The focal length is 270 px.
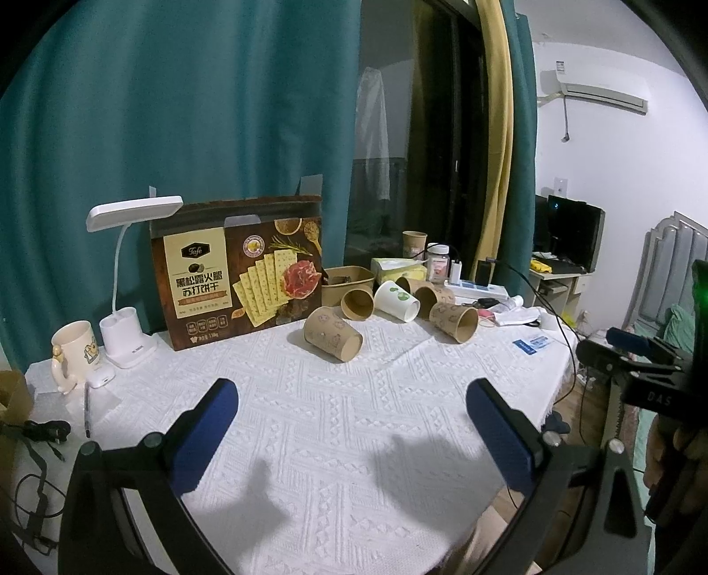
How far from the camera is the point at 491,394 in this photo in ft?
0.29

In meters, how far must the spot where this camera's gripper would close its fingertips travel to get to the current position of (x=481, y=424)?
0.07

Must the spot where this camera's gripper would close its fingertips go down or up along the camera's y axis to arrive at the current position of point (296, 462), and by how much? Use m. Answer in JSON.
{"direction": "down", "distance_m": 0.148}

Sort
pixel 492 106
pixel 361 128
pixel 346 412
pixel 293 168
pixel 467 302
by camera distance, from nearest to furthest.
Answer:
pixel 346 412 < pixel 293 168 < pixel 467 302 < pixel 492 106 < pixel 361 128

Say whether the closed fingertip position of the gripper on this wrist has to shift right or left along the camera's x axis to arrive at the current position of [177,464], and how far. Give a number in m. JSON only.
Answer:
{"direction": "left", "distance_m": 0.052}

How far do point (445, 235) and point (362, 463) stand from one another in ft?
3.90

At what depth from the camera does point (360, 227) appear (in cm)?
149.4

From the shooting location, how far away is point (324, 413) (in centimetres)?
34.3

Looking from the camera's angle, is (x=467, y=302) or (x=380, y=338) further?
(x=467, y=302)

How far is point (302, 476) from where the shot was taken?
25.0 centimetres

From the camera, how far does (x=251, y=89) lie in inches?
16.97

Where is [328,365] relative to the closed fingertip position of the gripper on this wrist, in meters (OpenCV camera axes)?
(-0.037, 0.071, 0.313)

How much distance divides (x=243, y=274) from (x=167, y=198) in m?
0.20

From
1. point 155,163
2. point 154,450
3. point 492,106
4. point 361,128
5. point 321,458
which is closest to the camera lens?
point 154,450

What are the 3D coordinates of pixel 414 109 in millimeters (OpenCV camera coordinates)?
(340, -1020, 1157)

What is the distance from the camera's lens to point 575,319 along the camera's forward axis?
63.93 inches

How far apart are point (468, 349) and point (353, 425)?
285 millimetres

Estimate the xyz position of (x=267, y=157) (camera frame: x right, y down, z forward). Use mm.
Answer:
(-192, -330, 541)

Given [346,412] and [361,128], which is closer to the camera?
[346,412]

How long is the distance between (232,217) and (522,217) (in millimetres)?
1137

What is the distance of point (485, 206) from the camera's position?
1.02 m

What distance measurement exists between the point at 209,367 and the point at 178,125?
18.42 inches

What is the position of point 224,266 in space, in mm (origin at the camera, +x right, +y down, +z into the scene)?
(-224, -63, 444)

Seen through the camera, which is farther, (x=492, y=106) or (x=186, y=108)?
(x=492, y=106)

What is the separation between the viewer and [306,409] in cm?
34.7

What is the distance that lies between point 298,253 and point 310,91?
0.38 metres

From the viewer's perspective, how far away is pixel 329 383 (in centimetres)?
39.9
